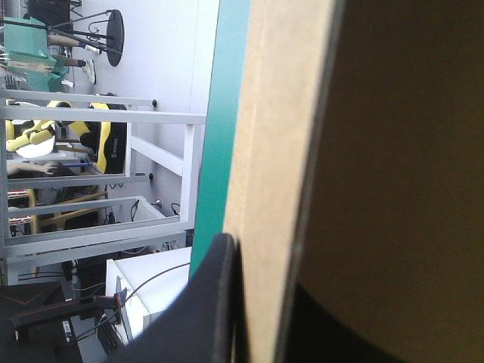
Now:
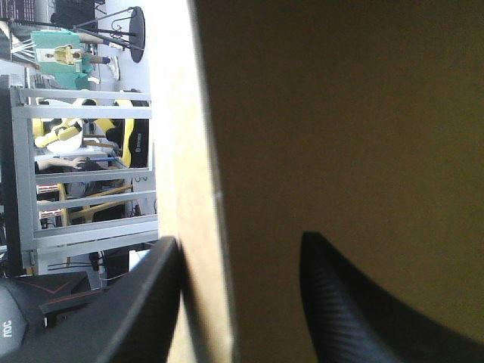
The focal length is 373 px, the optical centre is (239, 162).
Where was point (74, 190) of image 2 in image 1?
[44, 196]
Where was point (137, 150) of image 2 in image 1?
[113, 155]
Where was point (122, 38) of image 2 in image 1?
[99, 41]
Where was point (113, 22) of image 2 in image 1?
[90, 24]
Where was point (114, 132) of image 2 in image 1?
[89, 137]
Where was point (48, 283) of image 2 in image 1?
[18, 294]
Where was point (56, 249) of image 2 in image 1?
[27, 258]
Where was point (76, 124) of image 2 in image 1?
[49, 127]
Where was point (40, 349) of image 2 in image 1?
on the gripper
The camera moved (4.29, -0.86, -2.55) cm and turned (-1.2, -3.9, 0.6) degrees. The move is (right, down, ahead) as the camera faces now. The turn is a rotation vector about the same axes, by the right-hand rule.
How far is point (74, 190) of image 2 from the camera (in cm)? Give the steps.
Same point in image 1: (44, 196)
Lens distortion: small
Corrected for the turn = (44, 196) rotated by (1.2, 3.9, -0.6) degrees = (76, 189)
Shift in x = 76 - 74 = 2 px, too small to triangulate
Depth ≈ 397.0 cm
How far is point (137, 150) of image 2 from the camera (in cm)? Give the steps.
Same point in image 1: (113, 155)
Lens distortion: small
Corrected for the turn = (113, 155) rotated by (1.2, 3.9, -0.6) degrees = (141, 149)
Shift in x = 141 - 137 = 4 px, too small to triangulate
Depth ≈ 397.7 cm
